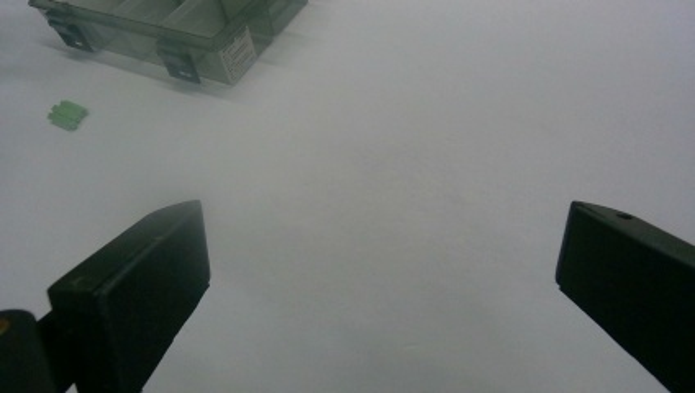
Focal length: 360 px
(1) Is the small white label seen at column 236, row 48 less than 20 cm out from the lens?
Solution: no
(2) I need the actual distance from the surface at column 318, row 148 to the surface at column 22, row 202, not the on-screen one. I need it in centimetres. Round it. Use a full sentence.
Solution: Measured in 3D, the distance from the surface at column 318, row 148 to the surface at column 22, row 202 is 19 cm.
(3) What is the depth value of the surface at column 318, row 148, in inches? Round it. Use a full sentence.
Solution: The estimated depth of the surface at column 318, row 148 from the camera is 9 in.
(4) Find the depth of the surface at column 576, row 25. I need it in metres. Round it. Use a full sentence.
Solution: The z-distance from the camera to the surface at column 576, row 25 is 0.29 m.
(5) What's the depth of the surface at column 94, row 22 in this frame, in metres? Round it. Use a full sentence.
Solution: Seen from the camera, the surface at column 94, row 22 lies at a depth of 0.27 m.
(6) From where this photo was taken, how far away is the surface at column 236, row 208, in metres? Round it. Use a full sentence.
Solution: The surface at column 236, row 208 has a depth from the camera of 0.21 m.
